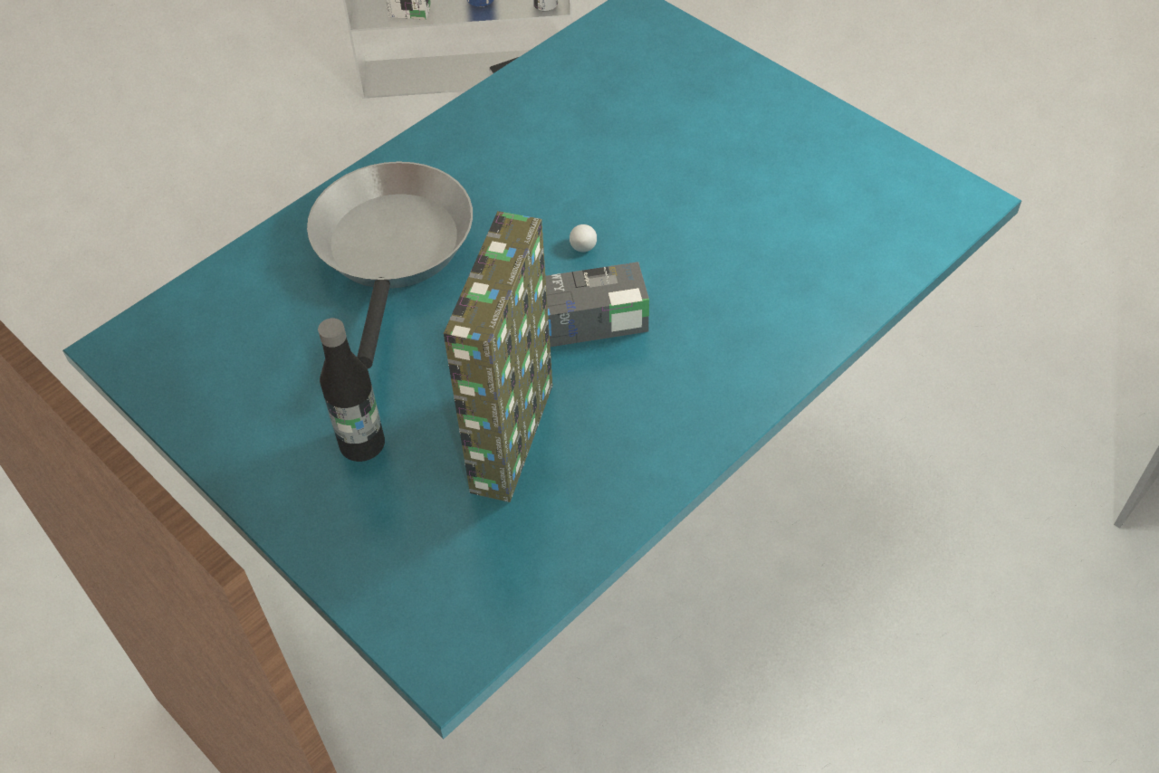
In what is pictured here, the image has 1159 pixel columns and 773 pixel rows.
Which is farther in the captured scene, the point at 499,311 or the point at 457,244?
the point at 457,244

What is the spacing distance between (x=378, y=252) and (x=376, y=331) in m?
0.208

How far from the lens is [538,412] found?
168.7 centimetres

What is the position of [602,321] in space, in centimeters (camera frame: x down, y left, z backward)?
(-8.8, -3.1, -176.2)

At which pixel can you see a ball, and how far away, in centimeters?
[583,238], 186.3 centimeters

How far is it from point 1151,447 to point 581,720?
1361 millimetres

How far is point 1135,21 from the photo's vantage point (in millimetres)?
3668

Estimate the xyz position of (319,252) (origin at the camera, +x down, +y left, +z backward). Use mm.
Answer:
(-191, 371, -1849)

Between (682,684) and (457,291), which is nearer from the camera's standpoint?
(457,291)

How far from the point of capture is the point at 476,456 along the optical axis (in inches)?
61.74

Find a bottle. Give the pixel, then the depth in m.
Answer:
[349, 396], 1.567 m

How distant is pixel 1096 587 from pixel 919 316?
754 millimetres

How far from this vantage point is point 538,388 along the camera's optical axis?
1.658 meters

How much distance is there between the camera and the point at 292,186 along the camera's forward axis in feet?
10.949

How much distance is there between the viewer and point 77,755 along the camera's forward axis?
241.5 cm

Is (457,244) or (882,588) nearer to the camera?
(457,244)

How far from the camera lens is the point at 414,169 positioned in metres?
1.954

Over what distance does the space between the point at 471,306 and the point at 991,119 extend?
2.428 m

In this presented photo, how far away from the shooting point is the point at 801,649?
2.511 m
